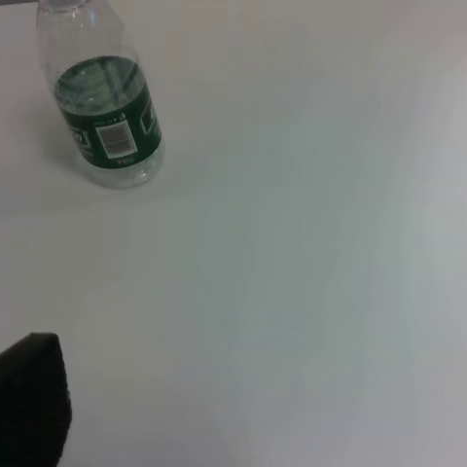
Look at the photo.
What's the fingertip-to-target distance if the target is the bottle at (88, 53) (millimeters)? Just the number.

300

